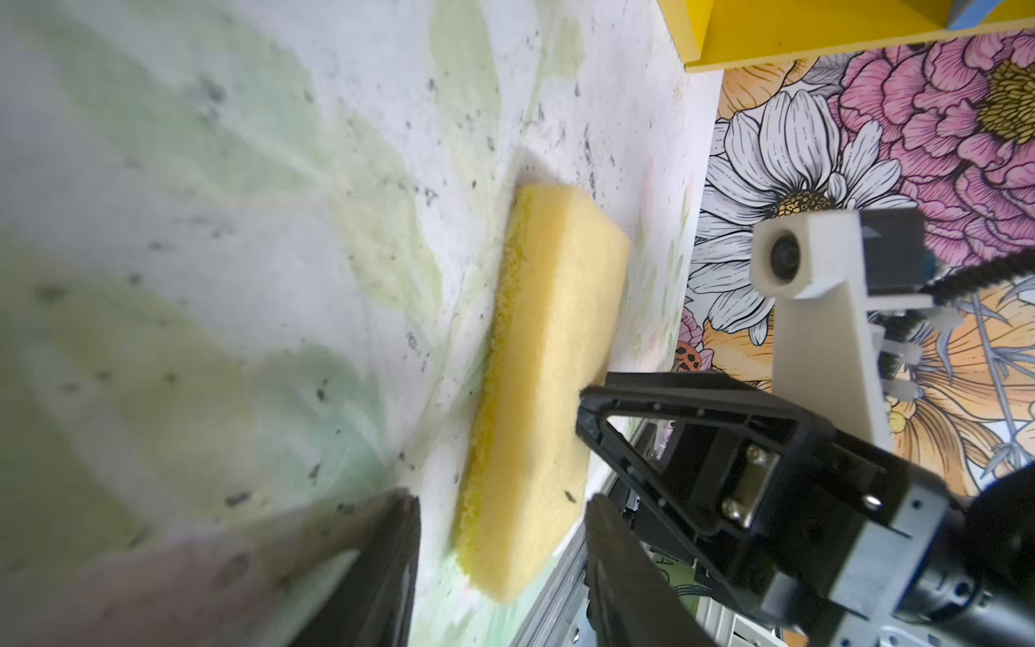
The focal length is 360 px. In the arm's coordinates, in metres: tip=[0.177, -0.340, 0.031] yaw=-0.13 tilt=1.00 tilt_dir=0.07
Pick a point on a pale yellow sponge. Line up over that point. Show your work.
Pale yellow sponge: at (566, 257)
Spot straight below the gripper: (437, 486)
Gap right in the image ~ 0.039 m
Gap up in the image ~ 0.060 m
Image right, in the arm's axes = (cos(yaw), sin(yaw)) = (cos(-0.13), sin(-0.13)) = (0.992, -0.130)
Image up, in the arm's axes = (-sin(yaw), cos(yaw)) = (0.130, 0.992)
Move = gap right * image right + gap up * image up = 0.039 * (0.992, -0.130) + 0.060 * (0.130, 0.992) = (0.046, 0.054) m
New position = tip + move = (0.177, -0.340) + (0.046, 0.054) = (0.223, -0.286) m
Distance to move = sqrt(0.046**2 + 0.054**2) = 0.071 m
Lined up before the move (within 0.02 m)? 0.071 >= 0.02, so no
